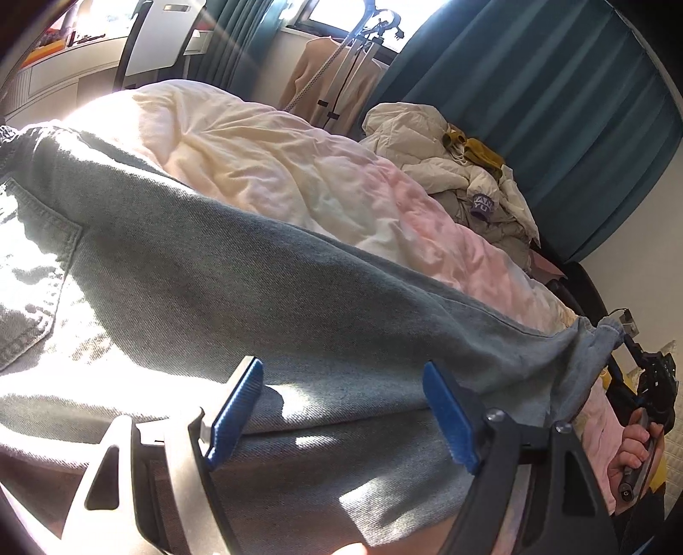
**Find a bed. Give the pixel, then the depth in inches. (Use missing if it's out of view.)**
[265, 158], 10.7in

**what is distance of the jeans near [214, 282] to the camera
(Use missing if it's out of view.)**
Approximately 5.2in

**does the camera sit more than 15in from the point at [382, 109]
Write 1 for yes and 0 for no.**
1

